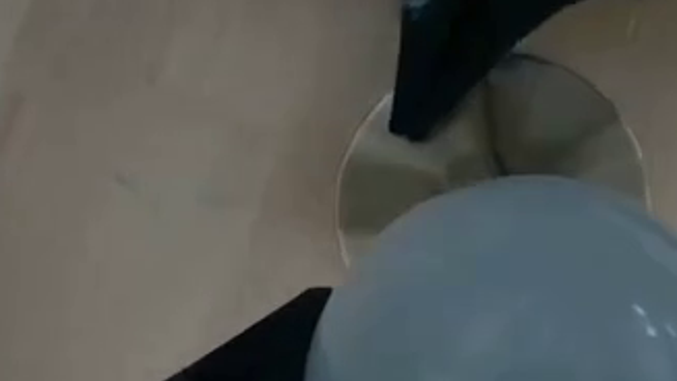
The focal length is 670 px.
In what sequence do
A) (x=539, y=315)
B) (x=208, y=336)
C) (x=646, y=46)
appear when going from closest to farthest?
(x=539, y=315) < (x=646, y=46) < (x=208, y=336)

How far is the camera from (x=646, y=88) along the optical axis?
0.208 meters

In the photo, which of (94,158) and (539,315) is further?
(94,158)

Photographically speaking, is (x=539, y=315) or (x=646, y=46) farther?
(x=646, y=46)

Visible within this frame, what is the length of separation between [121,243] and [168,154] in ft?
0.108

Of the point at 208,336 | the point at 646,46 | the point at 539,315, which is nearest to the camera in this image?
the point at 539,315

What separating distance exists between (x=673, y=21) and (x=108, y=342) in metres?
0.212

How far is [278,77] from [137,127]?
46 mm

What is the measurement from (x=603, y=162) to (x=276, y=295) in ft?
0.380

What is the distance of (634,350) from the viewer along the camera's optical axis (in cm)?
7.4

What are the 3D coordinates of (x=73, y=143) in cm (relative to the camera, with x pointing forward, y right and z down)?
(22.4, -8.1, -1.4)

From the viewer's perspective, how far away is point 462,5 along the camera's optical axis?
16.1cm

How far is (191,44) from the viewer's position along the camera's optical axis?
21.7 cm

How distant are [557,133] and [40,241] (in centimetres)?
16.9

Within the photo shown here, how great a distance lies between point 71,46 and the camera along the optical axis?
0.220 meters

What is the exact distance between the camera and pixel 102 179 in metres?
0.225

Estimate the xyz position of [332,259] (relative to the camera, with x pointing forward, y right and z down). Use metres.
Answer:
(0.224, -0.001, 0.023)

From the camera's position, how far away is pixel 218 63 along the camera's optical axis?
0.713ft

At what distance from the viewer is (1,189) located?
0.748 ft

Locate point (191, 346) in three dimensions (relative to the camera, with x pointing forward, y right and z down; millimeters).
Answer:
(232, -47, 52)

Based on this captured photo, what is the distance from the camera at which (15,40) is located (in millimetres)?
221

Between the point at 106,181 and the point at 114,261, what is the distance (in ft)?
0.086

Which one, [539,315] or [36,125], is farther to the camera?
[36,125]
